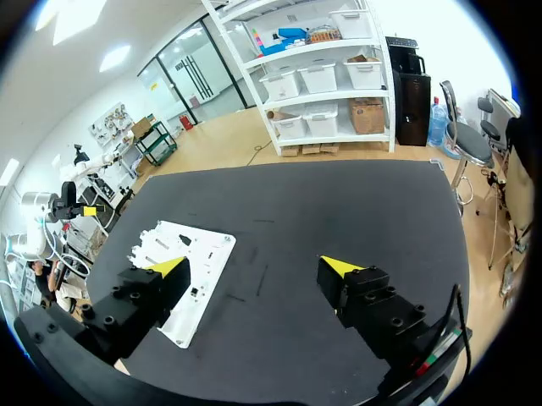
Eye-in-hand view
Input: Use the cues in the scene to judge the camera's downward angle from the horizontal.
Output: 45 degrees.
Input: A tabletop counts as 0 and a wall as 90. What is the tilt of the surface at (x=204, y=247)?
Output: 0 degrees.
